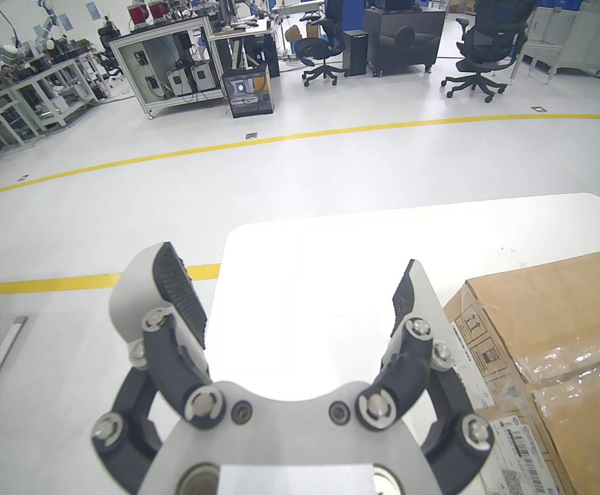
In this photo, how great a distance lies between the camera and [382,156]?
183.2 centimetres

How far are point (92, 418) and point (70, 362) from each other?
1.113 feet

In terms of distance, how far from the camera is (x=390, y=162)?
5.794ft

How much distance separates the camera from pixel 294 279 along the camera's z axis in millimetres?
471

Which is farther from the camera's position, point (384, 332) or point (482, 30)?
point (482, 30)

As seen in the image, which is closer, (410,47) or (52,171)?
(52,171)

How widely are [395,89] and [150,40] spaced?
9.533 ft

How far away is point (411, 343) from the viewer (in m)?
0.078

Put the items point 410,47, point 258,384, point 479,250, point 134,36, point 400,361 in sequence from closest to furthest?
point 400,361 < point 258,384 < point 479,250 < point 134,36 < point 410,47

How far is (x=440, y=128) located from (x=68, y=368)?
10.210ft

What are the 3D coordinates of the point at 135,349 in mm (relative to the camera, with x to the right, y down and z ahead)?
(-61, 38, 80)

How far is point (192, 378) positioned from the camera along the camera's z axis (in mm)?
66

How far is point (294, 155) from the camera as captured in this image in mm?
1947

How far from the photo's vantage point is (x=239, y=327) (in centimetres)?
42.2

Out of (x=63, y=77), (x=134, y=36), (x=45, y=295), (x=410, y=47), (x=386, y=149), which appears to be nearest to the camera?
(x=45, y=295)

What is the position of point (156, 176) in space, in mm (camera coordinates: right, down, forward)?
(-1254, -619, 1942)

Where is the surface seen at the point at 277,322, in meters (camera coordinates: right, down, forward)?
(-0.041, 0.138, 0.419)

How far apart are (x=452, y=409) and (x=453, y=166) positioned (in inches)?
80.34

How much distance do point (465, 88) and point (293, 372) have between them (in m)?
3.582

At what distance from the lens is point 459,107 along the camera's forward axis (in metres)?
2.277

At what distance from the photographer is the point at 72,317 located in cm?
118.1

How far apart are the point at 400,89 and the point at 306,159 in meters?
1.804

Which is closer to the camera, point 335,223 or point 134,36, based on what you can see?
point 335,223
